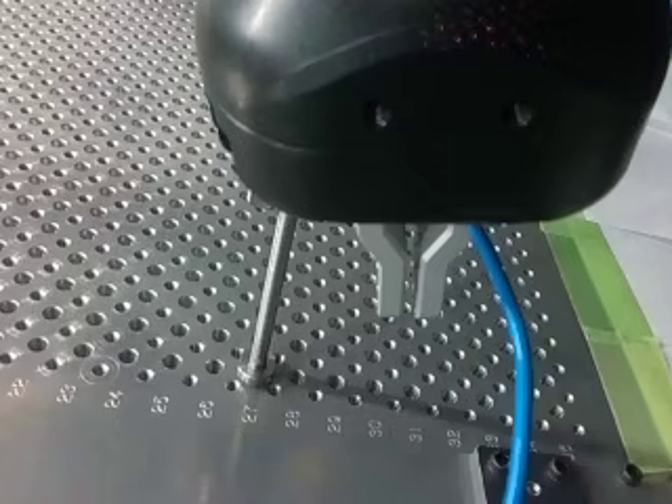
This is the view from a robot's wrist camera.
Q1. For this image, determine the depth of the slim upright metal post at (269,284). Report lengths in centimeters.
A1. The camera is 27.2 cm from the slim upright metal post at (269,284).

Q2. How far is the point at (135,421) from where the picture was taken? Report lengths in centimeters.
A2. The camera is 28.1 cm from the point at (135,421).

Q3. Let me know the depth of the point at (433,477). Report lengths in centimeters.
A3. Looks like 29.0 cm.

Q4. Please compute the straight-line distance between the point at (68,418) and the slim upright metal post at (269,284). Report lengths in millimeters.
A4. I get 103 mm.

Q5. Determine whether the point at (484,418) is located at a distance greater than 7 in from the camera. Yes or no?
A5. yes

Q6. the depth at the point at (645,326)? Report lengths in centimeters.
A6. Maybe 40.4 cm.

